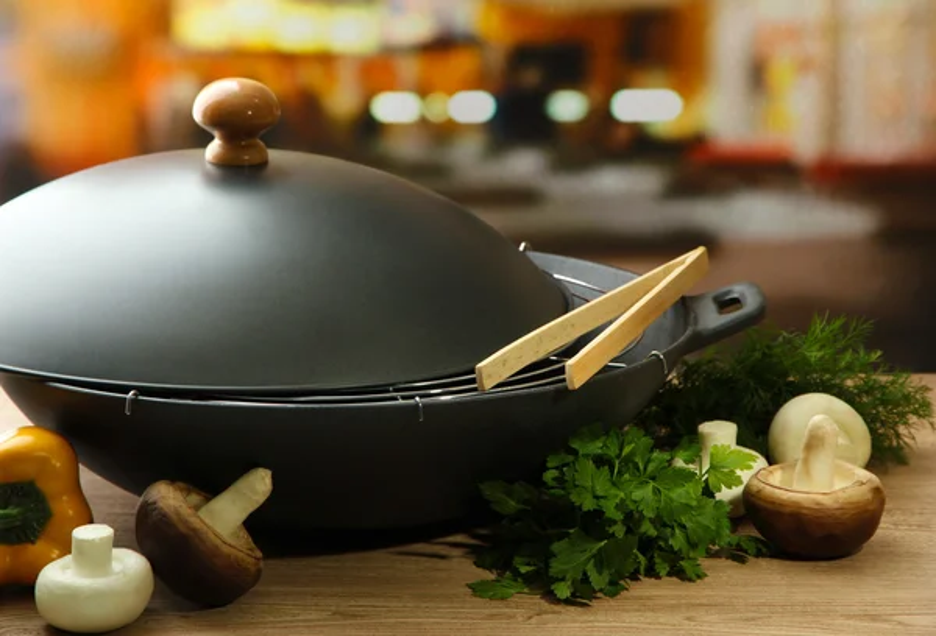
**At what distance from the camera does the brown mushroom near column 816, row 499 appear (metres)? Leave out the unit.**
0.901

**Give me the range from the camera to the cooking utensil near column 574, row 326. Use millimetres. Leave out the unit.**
921

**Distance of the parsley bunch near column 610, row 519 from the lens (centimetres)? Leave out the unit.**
88.3

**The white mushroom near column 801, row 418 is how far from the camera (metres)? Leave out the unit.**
1.008

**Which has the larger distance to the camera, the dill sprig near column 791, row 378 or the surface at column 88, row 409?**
dill sprig near column 791, row 378

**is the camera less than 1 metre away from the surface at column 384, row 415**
Yes.

